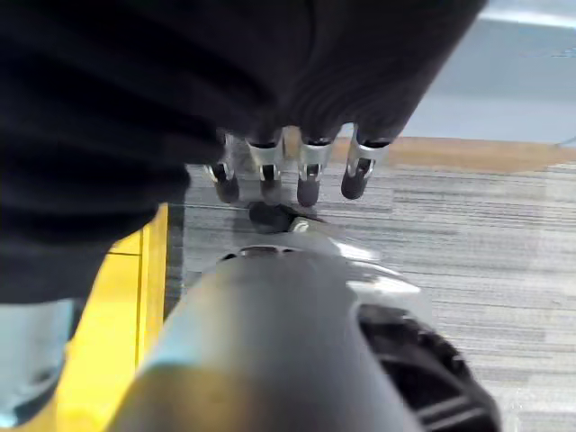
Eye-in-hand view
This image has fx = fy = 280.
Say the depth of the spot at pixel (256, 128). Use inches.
3.4 inches
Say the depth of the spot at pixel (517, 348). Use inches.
24.7 inches
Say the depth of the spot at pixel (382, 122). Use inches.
3.9 inches
